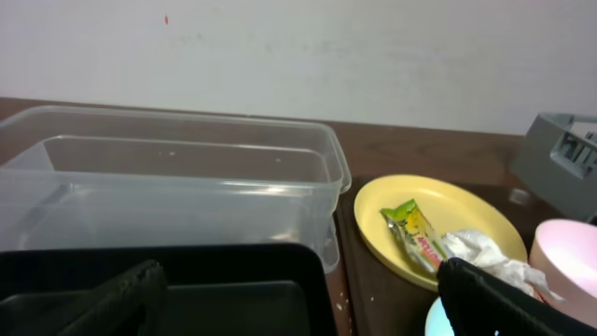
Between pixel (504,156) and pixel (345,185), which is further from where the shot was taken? pixel (504,156)
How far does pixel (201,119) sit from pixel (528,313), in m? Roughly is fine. 0.32 m
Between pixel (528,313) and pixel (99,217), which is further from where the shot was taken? pixel (99,217)
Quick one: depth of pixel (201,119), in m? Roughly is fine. 0.33 m
